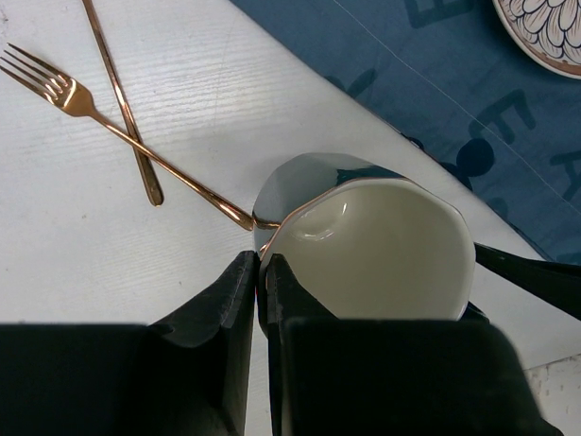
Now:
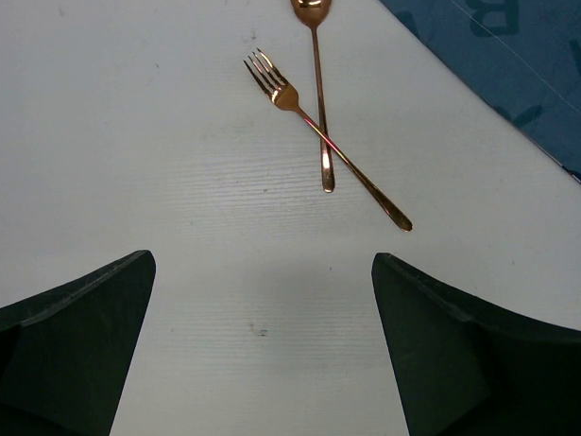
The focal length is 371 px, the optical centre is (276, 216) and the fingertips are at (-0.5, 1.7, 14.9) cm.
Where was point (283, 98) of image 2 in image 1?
[73, 103]
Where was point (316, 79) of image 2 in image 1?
[106, 70]
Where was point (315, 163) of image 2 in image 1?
[133, 175]
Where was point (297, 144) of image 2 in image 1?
[106, 156]
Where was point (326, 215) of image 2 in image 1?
[162, 230]
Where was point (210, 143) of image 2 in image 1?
out of view
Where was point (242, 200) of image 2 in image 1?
[59, 233]
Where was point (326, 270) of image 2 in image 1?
[176, 286]
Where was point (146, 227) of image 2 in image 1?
out of view
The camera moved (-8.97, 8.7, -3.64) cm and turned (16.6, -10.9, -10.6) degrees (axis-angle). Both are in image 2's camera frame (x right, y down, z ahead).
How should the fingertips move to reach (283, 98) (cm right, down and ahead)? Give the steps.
In image 1: (73, 103)
Lens distortion: small
Corrected for the turn = (73, 103) rotated by (-16.6, 10.9, 10.6) degrees = (176, 193)
Parallax in x = 176 - 283 = -107 px
Pixels from centre = 176 - 276 = -100 px
Depth = (focal length * move right - pixels from centre * move ahead) / parallax = (371 * (-8.97) - (-100) * (-3.64)) / (-107) = (-3327.87 - 364) / (-107) = -3691.87 / (-107) = 34.5 cm
Right of the camera = (x - centre x) * depth / focal length = (283 - 276) * 34.5 / 371 = 0.7 cm
Down from the camera = (y - centre y) * depth / focal length = (98 - 216) * 34.5 / 371 = -11.0 cm
Offset = (right, down, depth) - fingertips = (0.7, -11.0, 34.5) - (-0.5, 1.7, 14.9) = (1.2, -12.7, 19.6) cm
If I closed now, would that point be between the fingertips? no
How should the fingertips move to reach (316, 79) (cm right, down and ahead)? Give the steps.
In image 1: (106, 70)
Lens distortion: small
Corrected for the turn = (106, 70) rotated by (-16.6, 10.9, 10.6) degrees = (210, 170)
Parallax in x = 210 - 316 = -106 px
Pixels from centre = 210 - 276 = -66 px
Depth = (focal length * move right - pixels from centre * move ahead) / parallax = (371 * (-8.97) - (-66) * (-3.64)) / (-106) = (-3327.87 - 240.24) / (-106) = -3568.11 / (-106) = 33.7 cm
Right of the camera = (x - centre x) * depth / focal length = (316 - 276) * 33.7 / 371 = 3.6 cm
Down from the camera = (y - centre y) * depth / focal length = (79 - 216) * 33.7 / 371 = -12.4 cm
Offset = (right, down, depth) - fingertips = (3.6, -12.4, 33.7) - (-0.5, 1.7, 14.9) = (4.1, -14.1, 18.8) cm
If I closed now, would that point be between the fingertips? no
